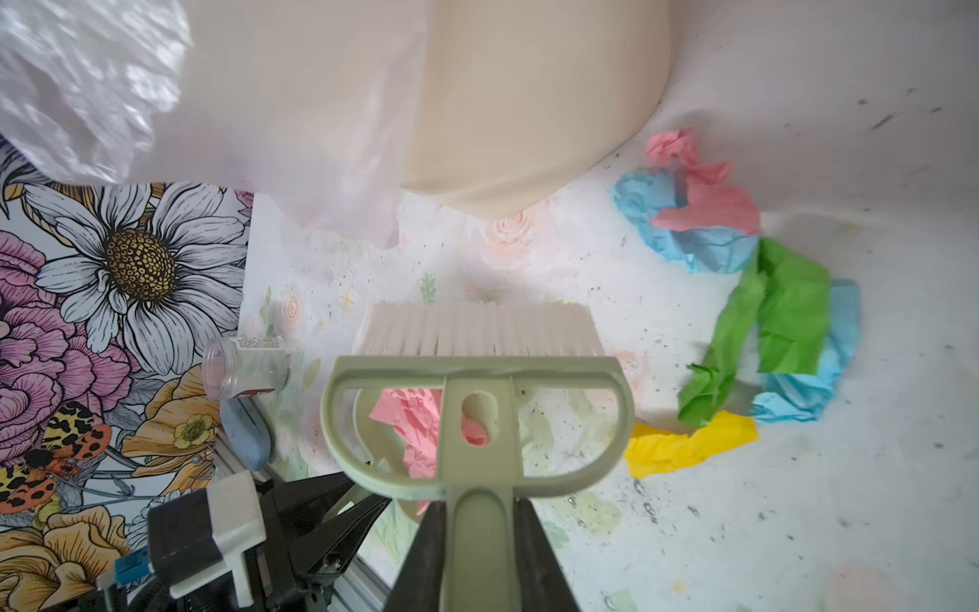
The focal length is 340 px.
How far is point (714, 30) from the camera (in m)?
0.22
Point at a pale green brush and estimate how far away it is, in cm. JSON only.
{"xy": [481, 351], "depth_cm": 13.2}
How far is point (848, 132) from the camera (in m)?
0.19
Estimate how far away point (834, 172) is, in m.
0.19
